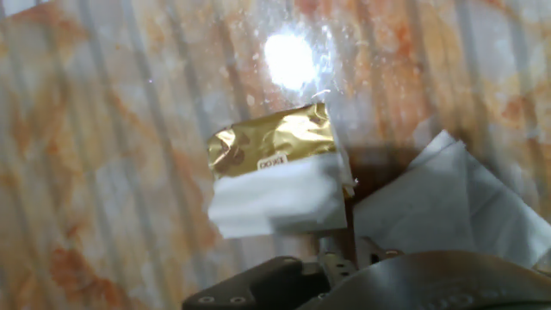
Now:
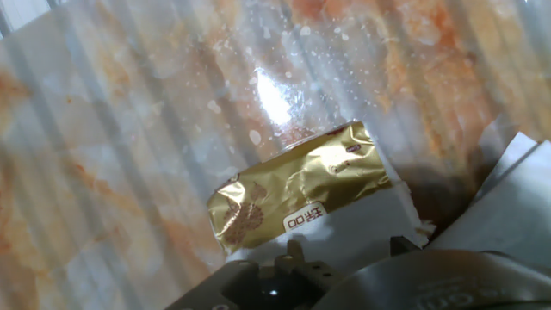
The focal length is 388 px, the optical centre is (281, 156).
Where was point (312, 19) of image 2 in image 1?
[307, 16]
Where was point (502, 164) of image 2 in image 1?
[426, 151]
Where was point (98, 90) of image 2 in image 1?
[139, 44]
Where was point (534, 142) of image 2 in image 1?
[453, 139]
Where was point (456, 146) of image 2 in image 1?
[395, 133]
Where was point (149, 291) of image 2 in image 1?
[155, 199]
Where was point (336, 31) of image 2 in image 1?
[323, 29]
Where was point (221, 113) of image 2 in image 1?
[228, 77]
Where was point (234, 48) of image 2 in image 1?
[245, 29]
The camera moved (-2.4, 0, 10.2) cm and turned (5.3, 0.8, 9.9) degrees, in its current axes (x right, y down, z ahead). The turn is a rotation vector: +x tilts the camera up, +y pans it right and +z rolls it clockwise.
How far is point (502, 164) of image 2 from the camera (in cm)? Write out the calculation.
In image 1: (426, 151)
Lens distortion: small
With the camera's turn undone = (426, 151) rotated by (-5.3, -0.8, -9.9) degrees = (420, 162)
Parallax in x = 420 - 502 = -82 px
Pixels from centre = 420 - 281 = 139 px
Depth = (focal length * move right - pixels from centre * move ahead) / parallax = (388 * (-2.4) - 139 * 10.2) / (-82) = (-931.2 - 1417.8) / (-82) = -2349 / (-82) = 28.6 cm
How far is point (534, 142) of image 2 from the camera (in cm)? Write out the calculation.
In image 1: (453, 139)
Lens distortion: small
With the camera's turn undone = (453, 139) rotated by (-5.3, -0.8, -9.9) degrees = (444, 146)
Parallax in x = 444 - 534 = -90 px
Pixels from centre = 444 - 281 = 163 px
Depth = (focal length * move right - pixels from centre * move ahead) / parallax = (388 * (-2.4) - 163 * 10.2) / (-90) = (-931.2 - 1662.6) / (-90) = -2593.8 / (-90) = 28.8 cm
